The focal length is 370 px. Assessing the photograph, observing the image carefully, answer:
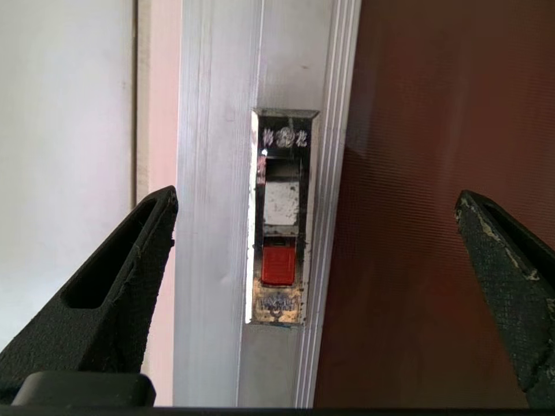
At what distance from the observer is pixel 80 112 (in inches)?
16.29

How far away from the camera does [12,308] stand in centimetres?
46.6

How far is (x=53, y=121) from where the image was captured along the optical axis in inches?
16.50

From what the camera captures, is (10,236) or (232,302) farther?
(10,236)

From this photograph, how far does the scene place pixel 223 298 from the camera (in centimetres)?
18.6

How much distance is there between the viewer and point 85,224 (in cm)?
43.8

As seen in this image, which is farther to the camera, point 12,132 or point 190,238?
point 12,132

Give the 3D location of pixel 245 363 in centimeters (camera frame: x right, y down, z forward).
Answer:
(-1.6, 7.8, 18.5)

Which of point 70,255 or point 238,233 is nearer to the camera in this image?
point 238,233

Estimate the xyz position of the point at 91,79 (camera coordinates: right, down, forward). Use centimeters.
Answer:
(-20.0, -13.9, 40.5)

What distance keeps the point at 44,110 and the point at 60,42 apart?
0.07 metres

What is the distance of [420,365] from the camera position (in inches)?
14.14

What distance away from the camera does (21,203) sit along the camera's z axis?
0.44m

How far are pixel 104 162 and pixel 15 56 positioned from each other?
5.71 inches

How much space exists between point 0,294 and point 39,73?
0.893ft

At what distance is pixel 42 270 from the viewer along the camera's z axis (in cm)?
45.4

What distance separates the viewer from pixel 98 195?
16.93 inches

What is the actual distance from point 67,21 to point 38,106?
0.319 feet

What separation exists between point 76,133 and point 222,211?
1.061 ft

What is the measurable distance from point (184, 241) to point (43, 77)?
13.67 inches

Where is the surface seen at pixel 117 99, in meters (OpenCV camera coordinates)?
(-0.173, -0.118, 0.406)
